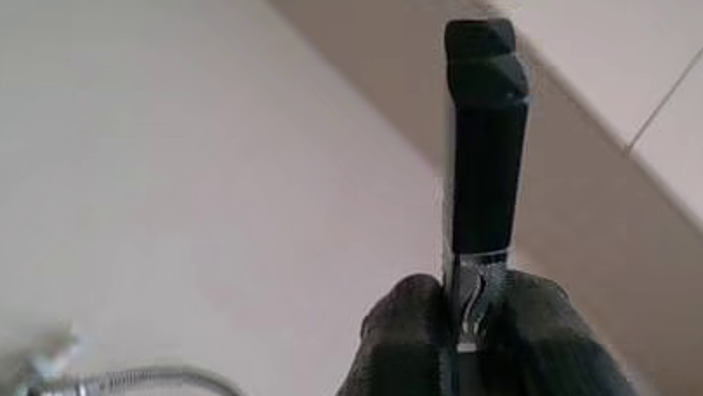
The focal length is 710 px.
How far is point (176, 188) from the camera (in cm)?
94.9
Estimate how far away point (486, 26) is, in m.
0.083
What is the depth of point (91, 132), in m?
0.927
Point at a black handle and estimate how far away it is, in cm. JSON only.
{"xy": [485, 138], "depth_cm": 7.6}
